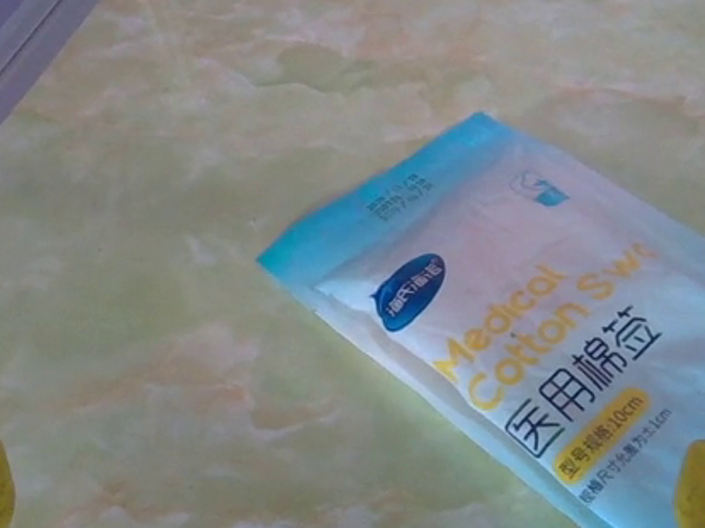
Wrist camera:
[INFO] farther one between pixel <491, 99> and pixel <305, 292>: pixel <491, 99>
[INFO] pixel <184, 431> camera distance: 17 cm
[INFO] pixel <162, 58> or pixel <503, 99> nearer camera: pixel <503, 99>
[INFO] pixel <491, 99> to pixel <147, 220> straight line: 13 cm
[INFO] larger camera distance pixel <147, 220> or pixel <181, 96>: pixel <181, 96>
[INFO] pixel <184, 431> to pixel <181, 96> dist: 14 cm
